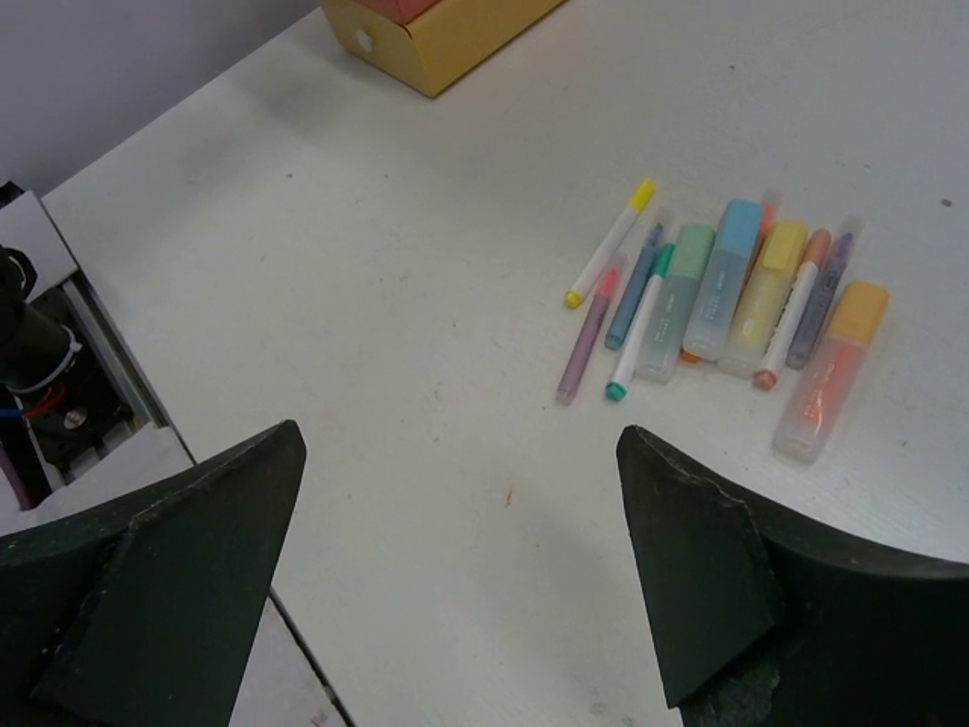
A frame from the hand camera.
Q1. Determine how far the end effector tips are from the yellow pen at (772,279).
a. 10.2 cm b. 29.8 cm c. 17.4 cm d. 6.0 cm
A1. b.

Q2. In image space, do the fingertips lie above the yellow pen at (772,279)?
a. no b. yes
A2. a.

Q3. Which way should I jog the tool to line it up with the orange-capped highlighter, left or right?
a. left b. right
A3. b.

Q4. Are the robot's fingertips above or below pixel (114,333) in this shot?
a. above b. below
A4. b.

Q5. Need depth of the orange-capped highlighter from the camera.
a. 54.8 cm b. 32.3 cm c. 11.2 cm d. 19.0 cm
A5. b.

